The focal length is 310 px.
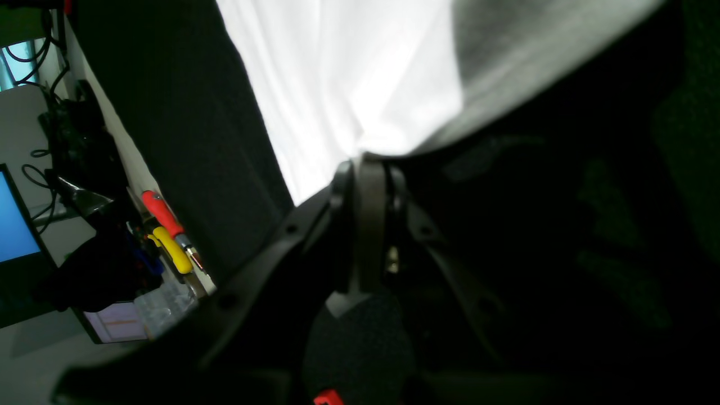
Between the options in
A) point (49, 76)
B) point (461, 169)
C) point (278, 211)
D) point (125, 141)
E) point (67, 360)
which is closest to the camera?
point (461, 169)

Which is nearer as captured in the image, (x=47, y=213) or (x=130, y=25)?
(x=130, y=25)

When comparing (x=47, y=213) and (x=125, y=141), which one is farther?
(x=47, y=213)

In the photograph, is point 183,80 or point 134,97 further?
point 134,97

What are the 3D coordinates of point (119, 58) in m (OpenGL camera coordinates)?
(-0.241, 0.145, -0.295)

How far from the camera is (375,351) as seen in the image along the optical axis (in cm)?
16.9

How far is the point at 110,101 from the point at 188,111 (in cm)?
22.9

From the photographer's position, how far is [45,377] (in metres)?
1.147

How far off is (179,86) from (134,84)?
0.373 feet

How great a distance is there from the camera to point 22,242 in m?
0.711

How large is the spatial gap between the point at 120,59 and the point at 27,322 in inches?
59.55

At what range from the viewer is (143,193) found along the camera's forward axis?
381 millimetres

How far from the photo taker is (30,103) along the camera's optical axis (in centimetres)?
123.4

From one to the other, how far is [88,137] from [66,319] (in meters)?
1.272

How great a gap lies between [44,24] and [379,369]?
756mm

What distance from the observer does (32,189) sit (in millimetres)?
802

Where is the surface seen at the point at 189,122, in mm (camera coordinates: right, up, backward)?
(-134, 63, -231)

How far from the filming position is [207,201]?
266 millimetres

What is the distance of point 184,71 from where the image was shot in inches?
8.17

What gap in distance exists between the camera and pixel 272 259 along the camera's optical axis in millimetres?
74

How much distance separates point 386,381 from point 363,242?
11.9 centimetres

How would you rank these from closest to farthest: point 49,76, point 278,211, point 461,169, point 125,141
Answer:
point 461,169, point 278,211, point 125,141, point 49,76

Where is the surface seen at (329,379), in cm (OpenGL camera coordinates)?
(-2.7, -12.6, -22.1)
